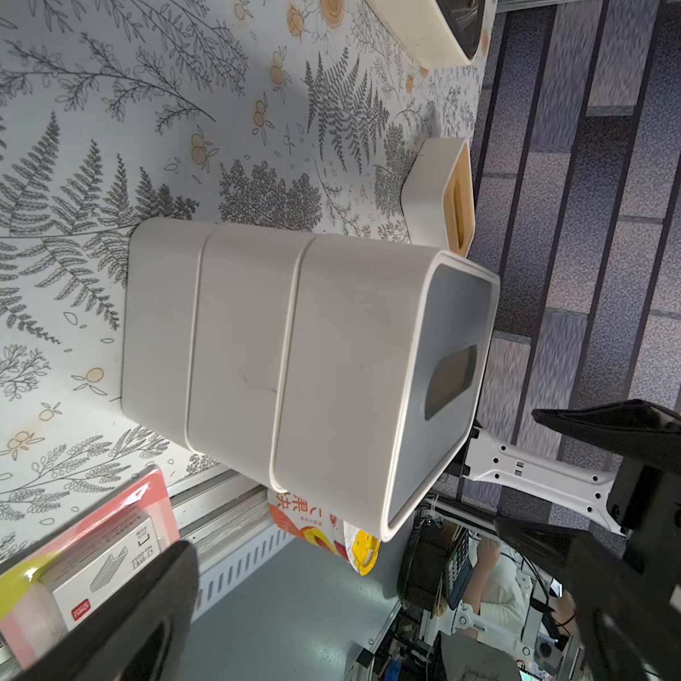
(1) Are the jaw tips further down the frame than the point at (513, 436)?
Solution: Yes
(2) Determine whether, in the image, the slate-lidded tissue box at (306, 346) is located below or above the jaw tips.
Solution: Above
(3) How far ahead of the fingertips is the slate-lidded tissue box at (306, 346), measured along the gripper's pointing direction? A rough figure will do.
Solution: About 0.09 meters
